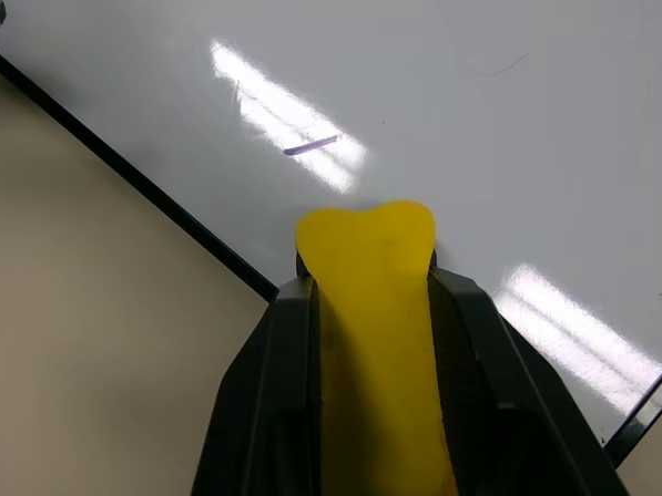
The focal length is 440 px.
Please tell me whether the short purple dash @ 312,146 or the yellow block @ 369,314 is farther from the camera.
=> short purple dash
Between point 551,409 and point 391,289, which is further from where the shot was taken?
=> point 391,289
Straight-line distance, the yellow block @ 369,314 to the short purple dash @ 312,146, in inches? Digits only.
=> 2.1
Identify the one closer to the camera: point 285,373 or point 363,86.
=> point 285,373
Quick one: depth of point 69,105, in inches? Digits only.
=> 5.1
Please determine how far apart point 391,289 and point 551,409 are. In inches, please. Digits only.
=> 1.5
